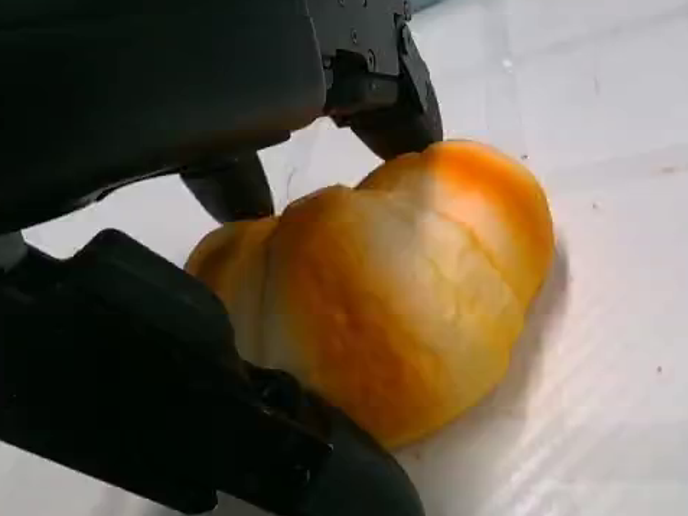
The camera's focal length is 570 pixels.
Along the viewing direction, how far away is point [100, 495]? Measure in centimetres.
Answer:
Approximately 17 centimetres.
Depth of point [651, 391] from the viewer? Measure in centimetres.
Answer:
I'd say 13 centimetres.
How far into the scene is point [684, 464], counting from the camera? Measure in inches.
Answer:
About 4 inches.
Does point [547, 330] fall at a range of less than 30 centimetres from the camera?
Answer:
Yes
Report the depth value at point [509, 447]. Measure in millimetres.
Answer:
I'd estimate 130 millimetres.
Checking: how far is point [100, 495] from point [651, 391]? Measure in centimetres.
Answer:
About 15 centimetres, straight-line.
